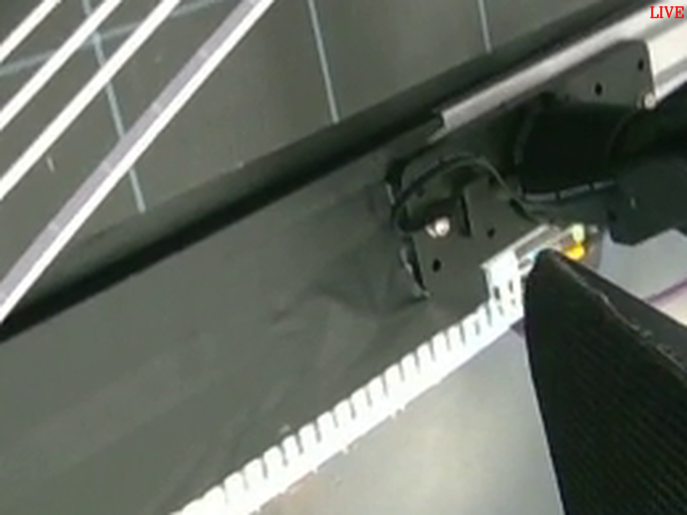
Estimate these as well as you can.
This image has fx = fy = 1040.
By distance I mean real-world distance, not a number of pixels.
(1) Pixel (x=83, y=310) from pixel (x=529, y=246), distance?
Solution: 264 millimeters
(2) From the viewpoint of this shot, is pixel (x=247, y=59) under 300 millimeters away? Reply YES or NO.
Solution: NO
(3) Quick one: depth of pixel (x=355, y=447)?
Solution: 509 millimeters
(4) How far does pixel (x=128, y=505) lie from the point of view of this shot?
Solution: 427 millimeters
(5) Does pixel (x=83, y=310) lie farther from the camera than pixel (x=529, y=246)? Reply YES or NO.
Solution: NO
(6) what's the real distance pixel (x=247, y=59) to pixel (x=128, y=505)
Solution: 190 millimeters
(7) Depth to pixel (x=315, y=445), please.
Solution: 491 millimeters
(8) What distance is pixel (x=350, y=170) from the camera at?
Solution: 474 millimeters
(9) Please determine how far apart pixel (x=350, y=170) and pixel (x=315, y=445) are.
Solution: 128 millimeters
